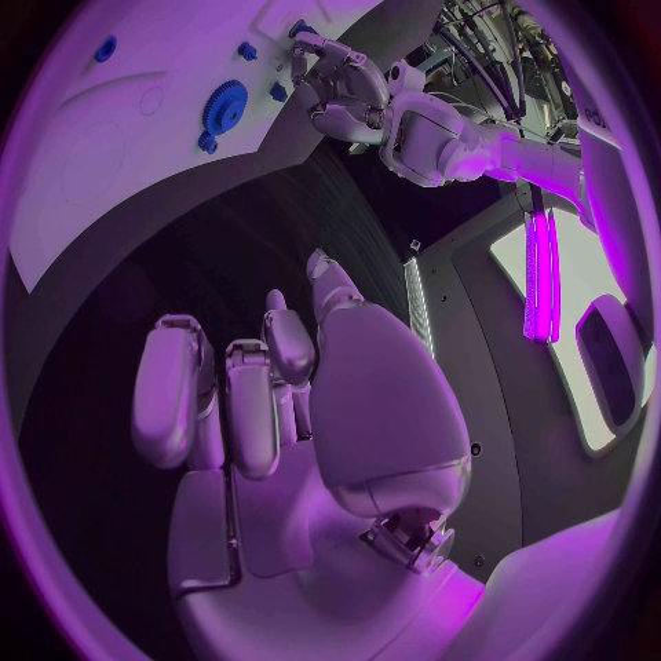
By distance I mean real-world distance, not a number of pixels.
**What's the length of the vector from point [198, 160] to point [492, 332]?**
around 221.4 cm

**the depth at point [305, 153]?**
around 56.5 cm

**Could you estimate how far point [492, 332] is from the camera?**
around 140.3 cm

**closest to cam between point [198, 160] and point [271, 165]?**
point [198, 160]

